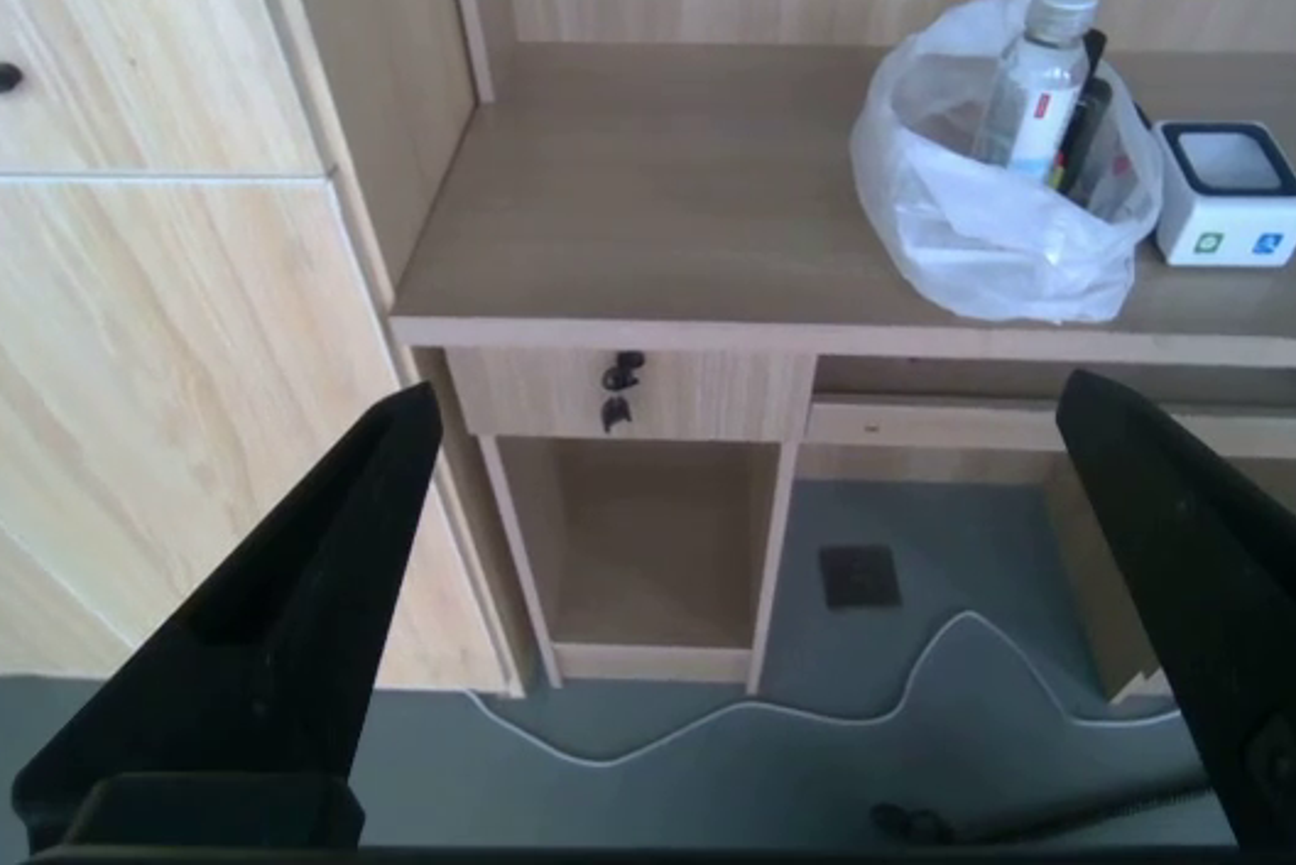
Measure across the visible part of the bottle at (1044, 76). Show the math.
Actual size: about 5.5 cm
Endpoints: (1000, 61), (1078, 88)
Size in pixels = sqrt((1078 - 1000)^2 + (88 - 61)^2) = 83 px
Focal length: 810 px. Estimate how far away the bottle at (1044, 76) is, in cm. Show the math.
Depth = focal length * actual size / size in pixels = 810 * 5.5 / 83 = 53.7 cm
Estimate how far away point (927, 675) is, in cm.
111.9
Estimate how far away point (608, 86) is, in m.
0.812
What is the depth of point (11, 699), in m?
1.049
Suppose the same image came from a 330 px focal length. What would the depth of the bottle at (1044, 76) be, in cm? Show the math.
Depth = focal length * actual size / size in pixels = 330 * 5.5 / 83 = 21.9 cm
